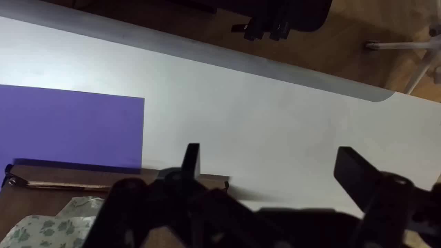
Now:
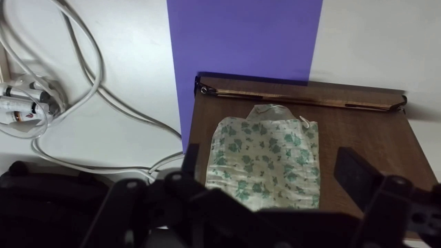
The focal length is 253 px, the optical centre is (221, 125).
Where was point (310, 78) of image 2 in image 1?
[142, 166]
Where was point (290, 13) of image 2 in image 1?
[114, 109]
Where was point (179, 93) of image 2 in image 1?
out of view
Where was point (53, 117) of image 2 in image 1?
out of view
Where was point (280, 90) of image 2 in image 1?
[106, 180]
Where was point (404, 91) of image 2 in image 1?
[229, 177]
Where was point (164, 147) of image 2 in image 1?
out of view
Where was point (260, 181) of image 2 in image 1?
out of view
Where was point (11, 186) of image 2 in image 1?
out of view
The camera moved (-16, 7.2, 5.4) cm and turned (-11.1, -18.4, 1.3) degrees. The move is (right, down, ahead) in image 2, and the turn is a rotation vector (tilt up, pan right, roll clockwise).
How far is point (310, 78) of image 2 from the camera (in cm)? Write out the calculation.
Same point in image 1: (142, 166)
Lens distortion: small
Without the rotation = (142, 166) rotated by (11.1, 18.4, -1.3) degrees = (227, 116)
Shift in x = 227 - 310 = -83 px
Pixels from centre = 227 - 221 = 6 px
Depth = (focal length * move right - pixels from centre * move ahead) / shift = (253 * (-16) - 6 * 5.4) / (-83) = (-4048 - 32.4) / (-83) = -4080.4 / (-83) = 49.2 cm
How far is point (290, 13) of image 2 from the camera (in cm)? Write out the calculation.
Same point in image 1: (114, 109)
Lens distortion: small
Without the rotation = (114, 109) rotated by (11.1, 18.4, -1.3) degrees = (199, 63)
Shift in x = 199 - 290 = -91 px
Pixels from centre = 199 - 221 = -22 px
Depth = (focal length * move right - pixels from centre * move ahead) / shift = (253 * (-16) - (-22) * 5.4) / (-91) = (-4048 - (-118.8)) / (-91) = -3929.2 / (-91) = 43.2 cm
